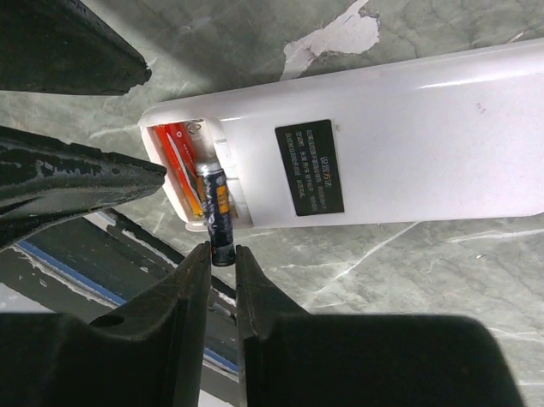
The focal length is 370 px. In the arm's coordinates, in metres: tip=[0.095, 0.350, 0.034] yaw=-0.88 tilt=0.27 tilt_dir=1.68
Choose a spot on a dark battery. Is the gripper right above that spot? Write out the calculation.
Dark battery: at (215, 201)
Spot straight below the gripper: (235, 212)
Gap right in the image ≈ -0.002 m
Gap up in the image ≈ 0.024 m
Image right, in the arm's axes = (cos(yaw), sin(yaw)) = (cos(-0.88), sin(-0.88)) = (0.637, -0.771)
Image up, in the arm's axes = (-sin(yaw), cos(yaw)) = (0.771, 0.637)
Move = gap right × image right + gap up × image up = -0.002 × (0.637, -0.771) + 0.024 × (0.771, 0.637) = (0.017, 0.017) m
New position = tip + move = (0.095, 0.350) + (0.017, 0.017) = (0.112, 0.367) m
Length of the move = √(0.017² + 0.017²) = 0.024 m
Lined up (within 0.02 m)? 0.024 ≥ 0.02, so no
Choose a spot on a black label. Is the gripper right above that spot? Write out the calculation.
Black label: at (306, 146)
Spot straight below the gripper: (235, 212)
Gap right in the image ≈ 0.027 m
Gap up in the image ≈ 0.049 m
Image right, in the arm's axes = (cos(yaw), sin(yaw)) = (cos(-0.88), sin(-0.88)) = (0.637, -0.771)
Image up, in the arm's axes = (-sin(yaw), cos(yaw)) = (0.771, 0.637)
Move = gap right × image right + gap up × image up = 0.027 × (0.637, -0.771) + 0.049 × (0.771, 0.637) = (0.055, 0.010) m
New position = tip + move = (0.095, 0.350) + (0.055, 0.010) = (0.150, 0.360) m
Length of the move = √(0.055² + 0.010²) = 0.056 m
Lined up (within 0.02 m)? 0.056 ≥ 0.02, so no
